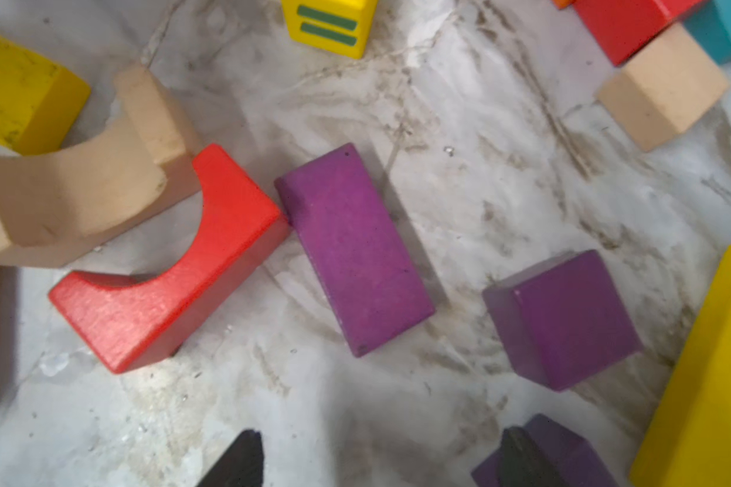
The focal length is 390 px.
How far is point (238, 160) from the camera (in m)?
0.141
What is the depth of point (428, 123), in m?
0.148
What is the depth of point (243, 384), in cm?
12.8
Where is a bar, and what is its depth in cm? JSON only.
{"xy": [356, 249], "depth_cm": 12.5}
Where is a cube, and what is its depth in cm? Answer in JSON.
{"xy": [565, 319], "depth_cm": 11.1}
